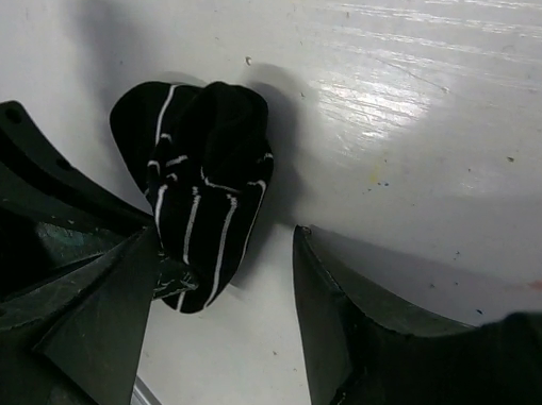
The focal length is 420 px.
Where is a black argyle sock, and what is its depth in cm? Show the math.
Position in the image: (193, 142)
Opposite edges: (179, 85), (236, 269)
Size in pixels = sqrt((236 - 179)^2 + (269 - 85)^2) = 193 px
Actual size ≈ 7.4 cm
Distance from the camera = focal length * actual size / size in pixels = 420 * 7.4 / 193 = 16.1 cm
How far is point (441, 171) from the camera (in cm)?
10.5
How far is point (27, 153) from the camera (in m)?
0.182
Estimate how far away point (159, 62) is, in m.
0.180
